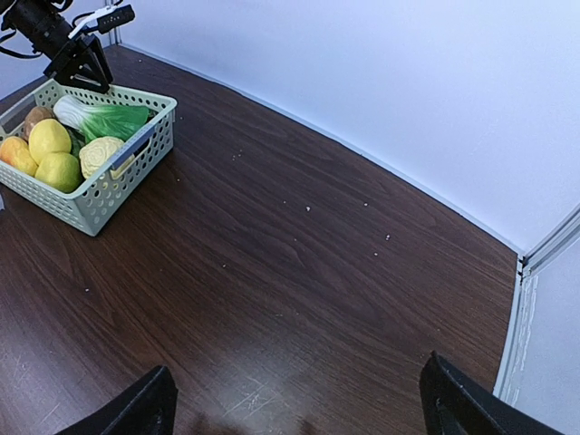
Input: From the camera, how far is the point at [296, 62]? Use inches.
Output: 19.3 inches
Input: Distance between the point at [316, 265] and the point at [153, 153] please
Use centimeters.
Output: 26.2 centimeters
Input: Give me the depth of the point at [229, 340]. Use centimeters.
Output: 28.1 centimeters
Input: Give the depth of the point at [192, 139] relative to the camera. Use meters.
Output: 0.460 meters
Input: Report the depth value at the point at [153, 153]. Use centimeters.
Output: 38.4 centimeters
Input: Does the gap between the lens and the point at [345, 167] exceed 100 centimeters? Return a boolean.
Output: false
